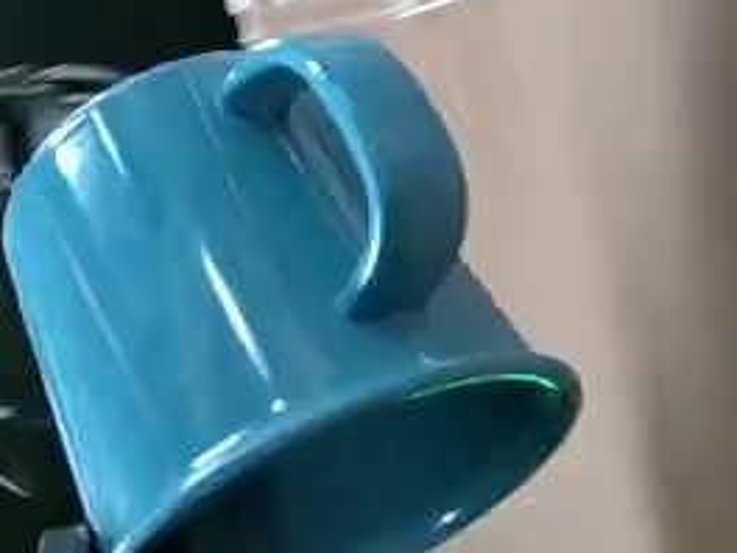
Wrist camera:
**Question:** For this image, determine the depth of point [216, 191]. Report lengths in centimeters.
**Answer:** That's 14.5 centimeters.

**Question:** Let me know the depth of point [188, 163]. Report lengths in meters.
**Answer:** Roughly 0.148 meters.

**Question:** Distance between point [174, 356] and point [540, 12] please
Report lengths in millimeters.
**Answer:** Close to 702 millimeters.

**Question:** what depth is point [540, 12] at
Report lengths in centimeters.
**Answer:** Depth: 79.4 centimeters.

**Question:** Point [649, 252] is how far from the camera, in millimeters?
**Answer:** Roughly 770 millimeters from the viewpoint.

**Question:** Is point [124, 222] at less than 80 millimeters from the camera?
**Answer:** No.

